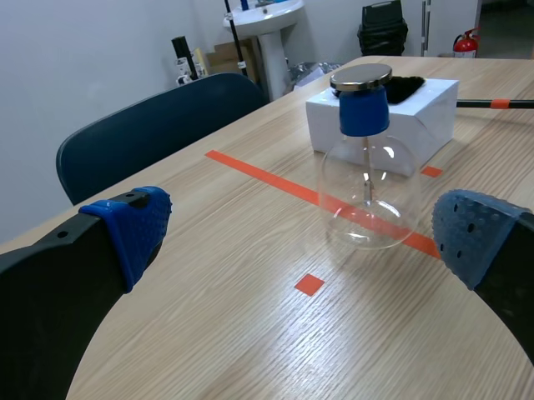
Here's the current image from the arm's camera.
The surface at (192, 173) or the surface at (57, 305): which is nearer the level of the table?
The surface at (192, 173).

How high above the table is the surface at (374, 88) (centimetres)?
14.5 centimetres.

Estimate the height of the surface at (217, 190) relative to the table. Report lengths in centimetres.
0.0 centimetres.

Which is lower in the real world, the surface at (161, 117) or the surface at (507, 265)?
The surface at (161, 117).

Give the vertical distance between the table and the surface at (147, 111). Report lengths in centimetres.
6.1 centimetres.

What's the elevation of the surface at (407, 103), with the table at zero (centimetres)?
7.8 centimetres.

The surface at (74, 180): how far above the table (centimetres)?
2.0 centimetres.

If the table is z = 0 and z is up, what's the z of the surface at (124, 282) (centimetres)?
16.9 centimetres.

